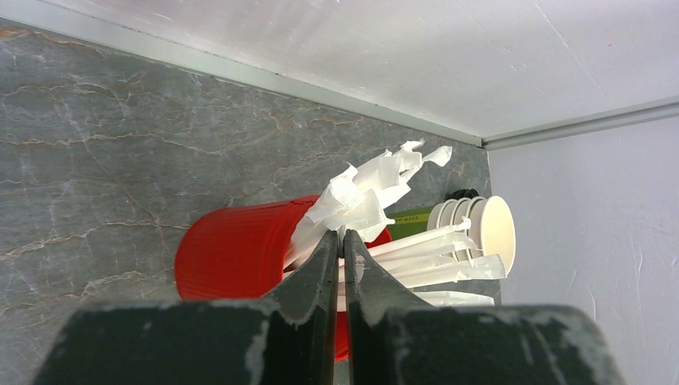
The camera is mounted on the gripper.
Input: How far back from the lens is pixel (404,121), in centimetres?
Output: about 57.2 centimetres
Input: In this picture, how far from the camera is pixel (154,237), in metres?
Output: about 0.280 metres
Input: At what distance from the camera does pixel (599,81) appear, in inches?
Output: about 19.4 inches
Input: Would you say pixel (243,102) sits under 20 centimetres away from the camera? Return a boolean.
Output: false
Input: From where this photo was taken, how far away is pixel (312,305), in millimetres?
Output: about 73 millimetres
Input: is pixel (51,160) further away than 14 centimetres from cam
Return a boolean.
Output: true
